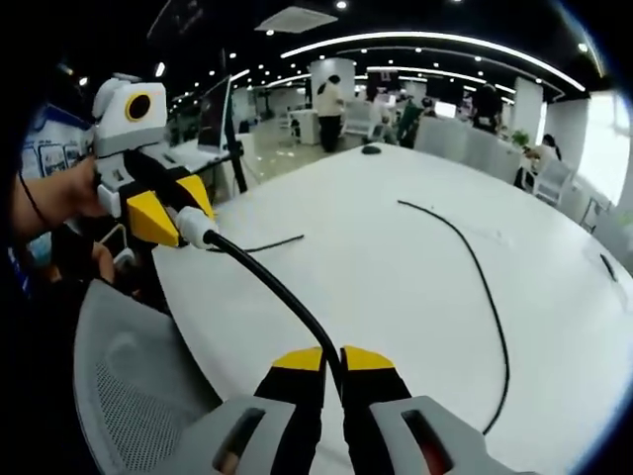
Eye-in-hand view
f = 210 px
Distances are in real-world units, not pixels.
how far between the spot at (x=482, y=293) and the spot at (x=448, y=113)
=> ~3.731 metres
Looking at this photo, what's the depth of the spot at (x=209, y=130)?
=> Estimated at 0.544 metres.
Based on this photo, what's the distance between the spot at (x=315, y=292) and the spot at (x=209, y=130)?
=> About 0.637 metres, straight-line.
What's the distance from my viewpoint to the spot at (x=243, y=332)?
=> 0.267 metres from the camera.
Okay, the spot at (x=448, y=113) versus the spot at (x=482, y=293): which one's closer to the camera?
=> The spot at (x=482, y=293) is in front.
